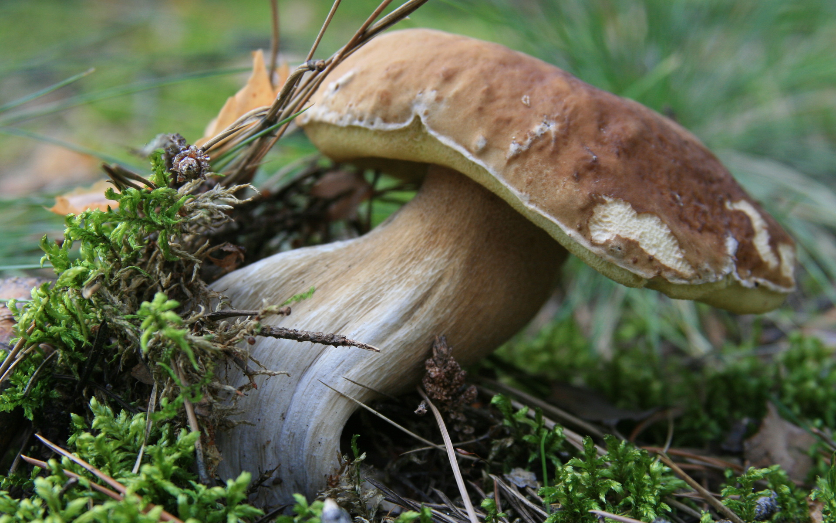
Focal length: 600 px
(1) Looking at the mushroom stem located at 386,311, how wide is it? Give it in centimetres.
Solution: 4.2 centimetres.
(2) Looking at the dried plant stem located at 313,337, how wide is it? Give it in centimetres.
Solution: 0.2 centimetres.
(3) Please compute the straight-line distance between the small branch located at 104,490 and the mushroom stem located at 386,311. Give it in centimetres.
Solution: 7.1 centimetres.
